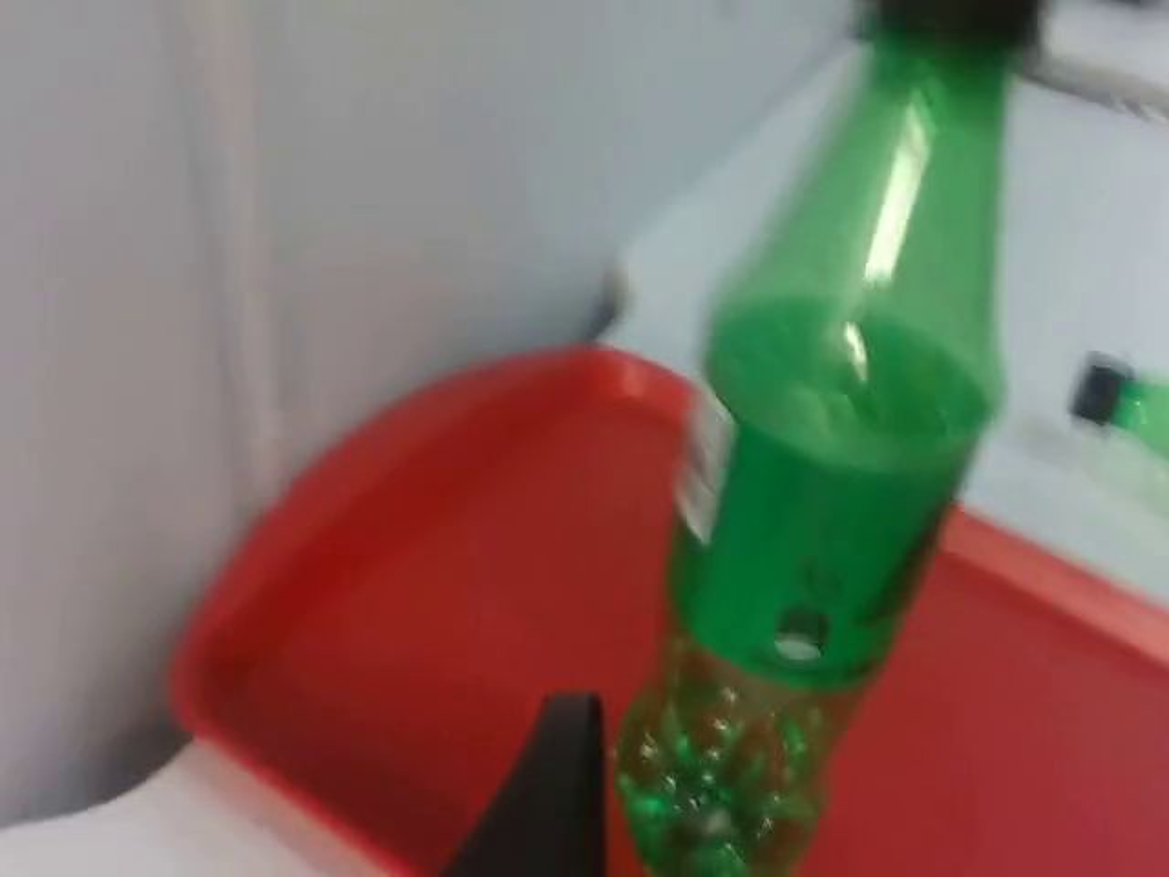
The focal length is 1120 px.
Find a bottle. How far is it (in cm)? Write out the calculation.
Location: (822, 474)
Edges: (698, 407), (969, 466)
Apparent size = √((969 - 698)² + (466 - 407)²) = 277 px
Actual size ≈ 5.3 cm
Depth = focal length · actual size / apparent size = 1120 · 5.3 / 277 = 21.4 cm
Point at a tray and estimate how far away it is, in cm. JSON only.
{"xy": [366, 603], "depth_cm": 37.9}
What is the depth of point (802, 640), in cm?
23.5
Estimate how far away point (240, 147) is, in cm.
29.5
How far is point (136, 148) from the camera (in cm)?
26.3
